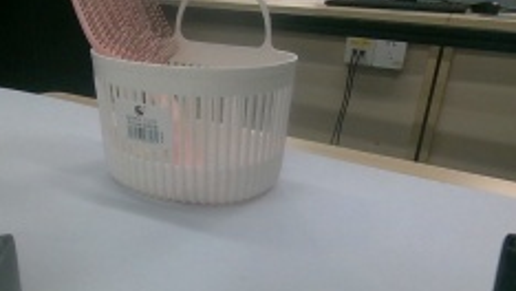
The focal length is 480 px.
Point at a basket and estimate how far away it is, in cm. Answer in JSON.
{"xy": [192, 111], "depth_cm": 31.7}
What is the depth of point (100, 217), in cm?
34.0
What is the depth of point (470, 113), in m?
1.37
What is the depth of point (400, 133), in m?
1.47
